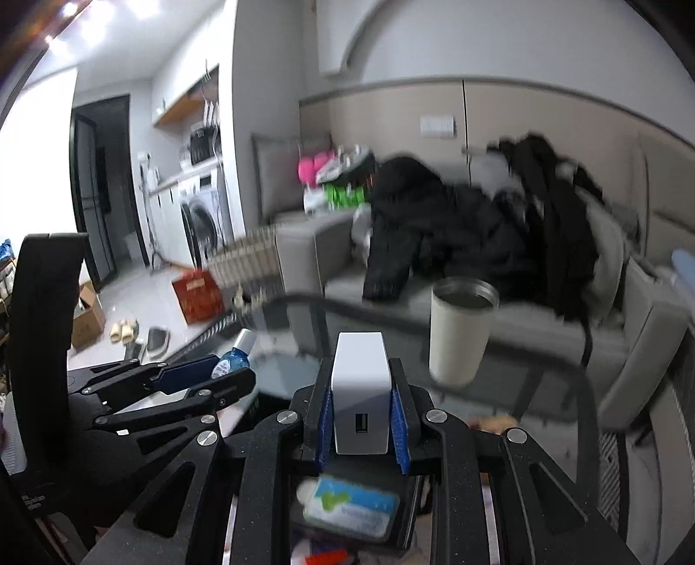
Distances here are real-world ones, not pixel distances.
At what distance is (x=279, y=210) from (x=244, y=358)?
1330 millimetres

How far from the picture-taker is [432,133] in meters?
1.085

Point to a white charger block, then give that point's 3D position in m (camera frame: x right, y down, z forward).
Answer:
(360, 390), at (0.000, 0.034, 0.099)

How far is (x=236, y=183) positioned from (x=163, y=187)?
1.340 meters

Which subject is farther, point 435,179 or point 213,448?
point 435,179

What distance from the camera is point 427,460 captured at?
0.065 meters

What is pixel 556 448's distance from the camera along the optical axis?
21.8 cm

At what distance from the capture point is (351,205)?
1.117m

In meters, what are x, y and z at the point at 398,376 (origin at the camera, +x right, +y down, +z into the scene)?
(0.015, 0.030, 0.103)

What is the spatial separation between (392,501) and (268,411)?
0.153 meters

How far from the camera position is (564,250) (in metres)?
0.507

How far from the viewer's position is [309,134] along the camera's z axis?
141.1cm

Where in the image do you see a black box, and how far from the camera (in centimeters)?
(348,508), 18.3 centimeters

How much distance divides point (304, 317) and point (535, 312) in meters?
0.598

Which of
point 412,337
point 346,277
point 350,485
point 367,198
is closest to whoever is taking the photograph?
point 350,485

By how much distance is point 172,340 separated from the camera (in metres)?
1.187

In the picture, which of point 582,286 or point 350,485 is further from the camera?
point 582,286

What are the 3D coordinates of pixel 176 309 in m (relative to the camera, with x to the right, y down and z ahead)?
(-1.243, 0.051, 1.493)

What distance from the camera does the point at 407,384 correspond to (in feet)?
0.314
